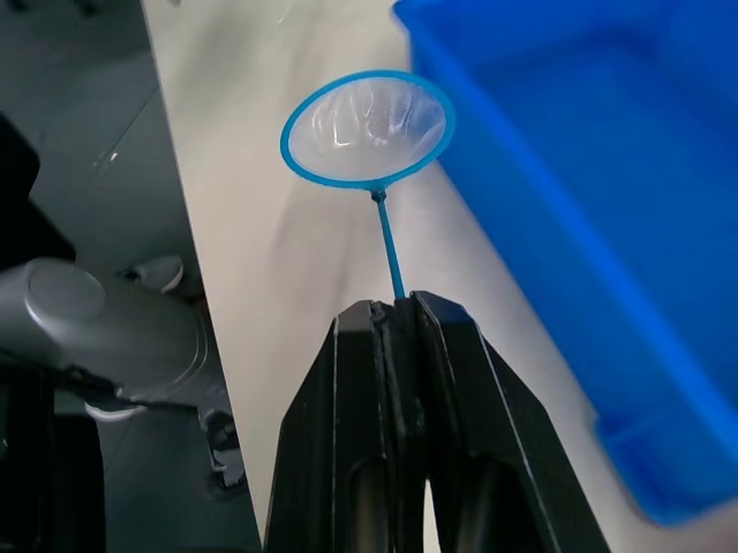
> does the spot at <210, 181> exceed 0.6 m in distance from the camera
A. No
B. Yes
A. No
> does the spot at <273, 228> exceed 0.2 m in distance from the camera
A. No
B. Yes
B. Yes
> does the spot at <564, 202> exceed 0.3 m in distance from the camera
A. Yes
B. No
B. No
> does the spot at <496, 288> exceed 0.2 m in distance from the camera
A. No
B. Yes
B. Yes
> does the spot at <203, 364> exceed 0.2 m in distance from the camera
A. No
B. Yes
B. Yes
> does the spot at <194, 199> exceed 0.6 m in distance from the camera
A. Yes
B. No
B. No
